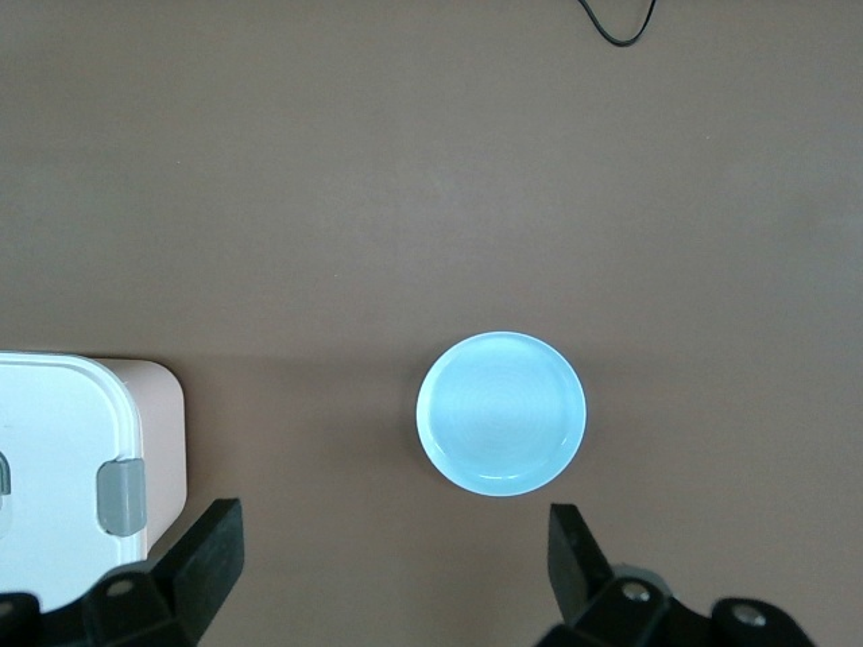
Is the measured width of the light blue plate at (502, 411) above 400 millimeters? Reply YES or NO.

NO.

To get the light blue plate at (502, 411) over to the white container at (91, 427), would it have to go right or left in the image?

left

